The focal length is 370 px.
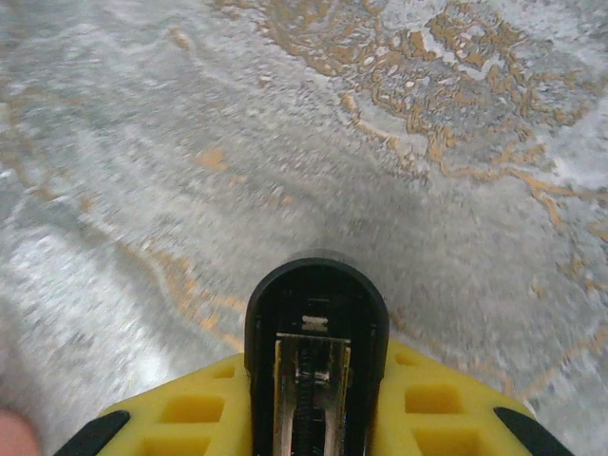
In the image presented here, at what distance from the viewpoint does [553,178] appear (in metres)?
0.10

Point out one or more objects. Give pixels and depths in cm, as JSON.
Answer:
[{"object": "stapler", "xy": [315, 314], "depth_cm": 7.3}]

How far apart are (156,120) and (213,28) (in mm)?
34

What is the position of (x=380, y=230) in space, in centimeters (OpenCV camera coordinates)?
(2.2, 0.1, 11.1)

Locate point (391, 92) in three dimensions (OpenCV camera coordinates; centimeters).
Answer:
(2.5, -3.9, 10.7)

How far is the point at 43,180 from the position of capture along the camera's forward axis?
0.13 m

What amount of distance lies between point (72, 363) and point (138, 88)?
0.324 feet

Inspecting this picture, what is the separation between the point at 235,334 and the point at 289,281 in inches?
2.22

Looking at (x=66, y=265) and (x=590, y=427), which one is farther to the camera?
(x=66, y=265)

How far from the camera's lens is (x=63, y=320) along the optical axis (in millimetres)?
131

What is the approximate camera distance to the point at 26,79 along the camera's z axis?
12.6 centimetres

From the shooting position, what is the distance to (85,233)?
12.7 cm

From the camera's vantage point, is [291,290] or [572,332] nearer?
[291,290]

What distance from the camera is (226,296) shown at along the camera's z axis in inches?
4.73

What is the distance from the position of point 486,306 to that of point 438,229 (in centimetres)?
2.7

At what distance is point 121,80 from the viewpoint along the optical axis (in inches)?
4.74

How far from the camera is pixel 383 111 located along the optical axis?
0.11 metres

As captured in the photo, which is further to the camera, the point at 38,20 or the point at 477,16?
the point at 38,20
